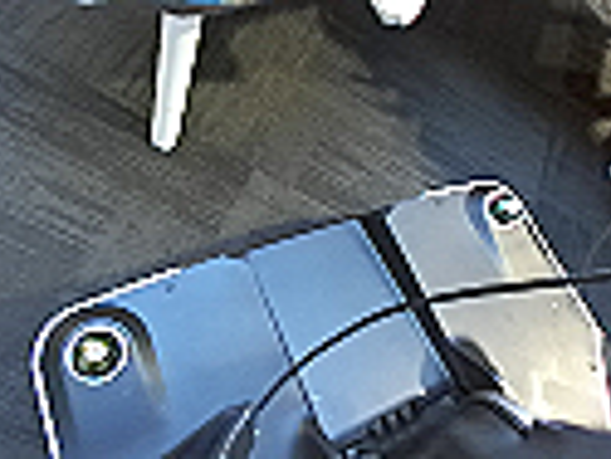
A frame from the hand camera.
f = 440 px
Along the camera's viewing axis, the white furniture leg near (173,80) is 668 mm out.
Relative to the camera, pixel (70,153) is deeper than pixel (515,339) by 181 mm.
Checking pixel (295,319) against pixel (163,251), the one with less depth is pixel (295,319).
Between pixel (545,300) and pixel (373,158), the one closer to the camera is pixel (545,300).
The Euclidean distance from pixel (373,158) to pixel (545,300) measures 464 mm.
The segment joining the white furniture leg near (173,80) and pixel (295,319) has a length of 417 mm.
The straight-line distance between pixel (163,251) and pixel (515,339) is 543 mm.
